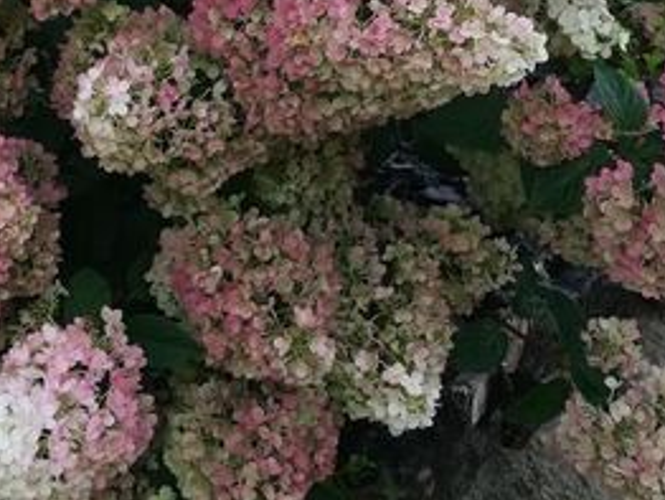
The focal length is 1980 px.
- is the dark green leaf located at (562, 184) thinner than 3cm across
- no
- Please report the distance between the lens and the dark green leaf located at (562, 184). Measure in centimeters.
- 124.0cm
